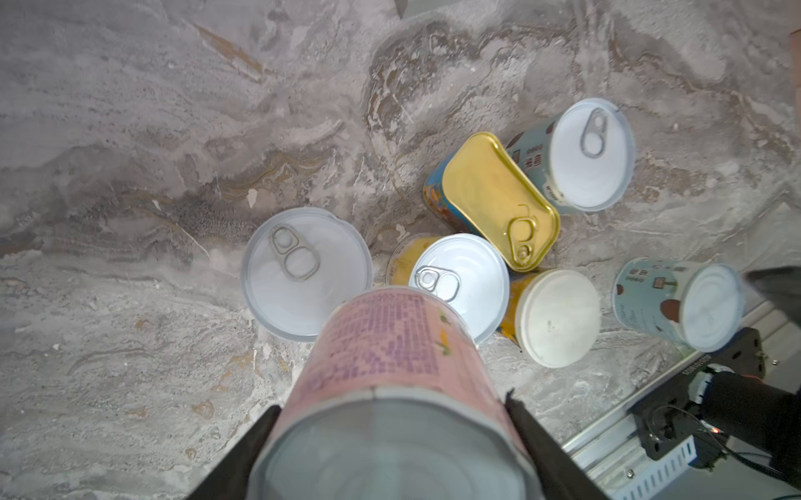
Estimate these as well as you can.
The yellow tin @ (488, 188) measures 54 millimeters across.
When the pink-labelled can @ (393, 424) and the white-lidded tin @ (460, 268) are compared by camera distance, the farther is the white-lidded tin.
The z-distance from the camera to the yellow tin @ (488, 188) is 202 millimeters.
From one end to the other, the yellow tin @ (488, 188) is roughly 102 millimeters.
